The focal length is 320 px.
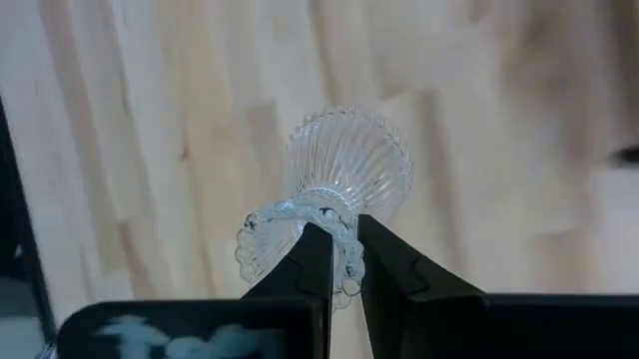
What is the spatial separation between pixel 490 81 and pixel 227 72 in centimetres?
21.1

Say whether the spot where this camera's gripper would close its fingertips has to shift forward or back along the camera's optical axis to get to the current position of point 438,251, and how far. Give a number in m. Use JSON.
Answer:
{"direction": "forward", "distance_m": 0.152}

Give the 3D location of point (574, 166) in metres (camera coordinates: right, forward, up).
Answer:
(0.190, 0.240, 0.010)

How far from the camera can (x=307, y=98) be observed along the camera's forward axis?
0.269 metres

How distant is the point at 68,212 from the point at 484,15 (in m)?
0.405

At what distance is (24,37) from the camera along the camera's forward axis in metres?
0.307

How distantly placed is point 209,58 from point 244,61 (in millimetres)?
32

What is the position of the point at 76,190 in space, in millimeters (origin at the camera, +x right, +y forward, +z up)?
(-232, 311, -11)

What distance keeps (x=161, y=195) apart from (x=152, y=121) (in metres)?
0.068

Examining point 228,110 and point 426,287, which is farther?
point 228,110

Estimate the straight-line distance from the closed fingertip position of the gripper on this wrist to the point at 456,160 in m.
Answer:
0.177

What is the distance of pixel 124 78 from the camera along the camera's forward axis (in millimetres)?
294

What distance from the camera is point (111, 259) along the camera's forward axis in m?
0.310

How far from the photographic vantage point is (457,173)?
25.4 centimetres

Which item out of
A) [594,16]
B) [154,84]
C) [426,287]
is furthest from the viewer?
[154,84]

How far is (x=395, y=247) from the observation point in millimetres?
80

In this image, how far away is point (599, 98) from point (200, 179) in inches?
12.54

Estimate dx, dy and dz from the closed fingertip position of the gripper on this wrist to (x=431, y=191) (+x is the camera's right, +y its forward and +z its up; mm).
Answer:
(79, 149, 9)

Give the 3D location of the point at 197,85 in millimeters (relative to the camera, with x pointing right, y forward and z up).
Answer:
(-105, 284, 82)

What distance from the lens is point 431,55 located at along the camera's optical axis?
0.822 feet

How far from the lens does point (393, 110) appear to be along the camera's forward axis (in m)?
0.258

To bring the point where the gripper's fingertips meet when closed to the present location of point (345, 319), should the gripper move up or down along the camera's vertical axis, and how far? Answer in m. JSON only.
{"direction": "down", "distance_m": 0.101}

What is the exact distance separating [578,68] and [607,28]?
0.031m

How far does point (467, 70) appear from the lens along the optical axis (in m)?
0.247

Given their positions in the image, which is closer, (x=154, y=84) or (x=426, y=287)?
(x=426, y=287)

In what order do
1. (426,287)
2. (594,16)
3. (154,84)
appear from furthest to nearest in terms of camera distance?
(154,84)
(594,16)
(426,287)
